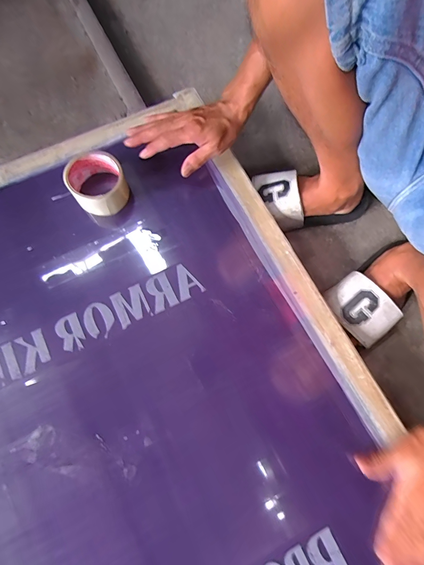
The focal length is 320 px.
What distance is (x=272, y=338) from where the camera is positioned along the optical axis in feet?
1.553

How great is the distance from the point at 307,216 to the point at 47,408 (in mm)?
496

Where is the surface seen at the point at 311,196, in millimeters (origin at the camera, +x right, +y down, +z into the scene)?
(163, -140, 526)

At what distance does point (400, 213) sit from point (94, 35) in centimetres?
72.9

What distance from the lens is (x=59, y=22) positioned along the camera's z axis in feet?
2.266

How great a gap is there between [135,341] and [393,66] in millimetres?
413

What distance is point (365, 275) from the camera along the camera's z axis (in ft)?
1.659

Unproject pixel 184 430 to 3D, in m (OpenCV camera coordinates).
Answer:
(-0.038, 0.199, 0.435)

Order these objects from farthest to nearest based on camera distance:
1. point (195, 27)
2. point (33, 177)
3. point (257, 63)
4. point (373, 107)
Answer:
1. point (195, 27)
2. point (33, 177)
3. point (257, 63)
4. point (373, 107)

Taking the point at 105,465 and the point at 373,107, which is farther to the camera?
the point at 105,465

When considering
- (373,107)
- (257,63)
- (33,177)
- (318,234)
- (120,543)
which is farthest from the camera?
(318,234)

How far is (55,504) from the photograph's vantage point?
1.325 feet

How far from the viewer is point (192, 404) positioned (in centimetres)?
44.6

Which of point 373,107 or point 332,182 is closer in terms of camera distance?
point 373,107

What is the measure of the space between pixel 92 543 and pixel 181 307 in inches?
12.22

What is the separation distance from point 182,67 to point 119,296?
1.758 feet

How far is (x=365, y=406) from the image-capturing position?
449 millimetres

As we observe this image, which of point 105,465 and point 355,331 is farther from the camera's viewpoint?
point 355,331

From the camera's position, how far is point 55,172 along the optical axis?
20.74 inches

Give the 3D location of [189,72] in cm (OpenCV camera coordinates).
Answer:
(-4.9, -45.4, 69.6)

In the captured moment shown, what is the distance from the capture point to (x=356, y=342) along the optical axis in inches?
19.98

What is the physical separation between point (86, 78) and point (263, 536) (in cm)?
84.9

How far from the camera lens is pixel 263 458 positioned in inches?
17.05
